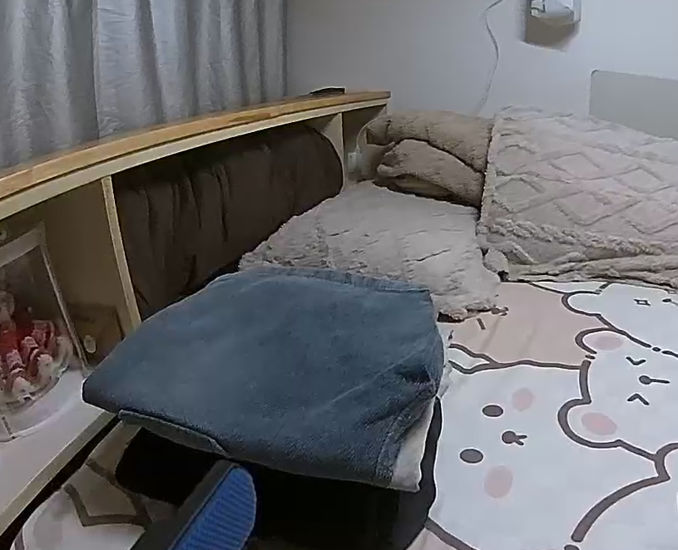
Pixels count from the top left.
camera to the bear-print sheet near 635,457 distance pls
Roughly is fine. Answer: 44 centimetres.
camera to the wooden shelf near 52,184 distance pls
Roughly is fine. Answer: 47 centimetres.
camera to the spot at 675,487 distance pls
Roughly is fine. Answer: 39 centimetres.
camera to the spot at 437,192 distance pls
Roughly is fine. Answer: 110 centimetres.
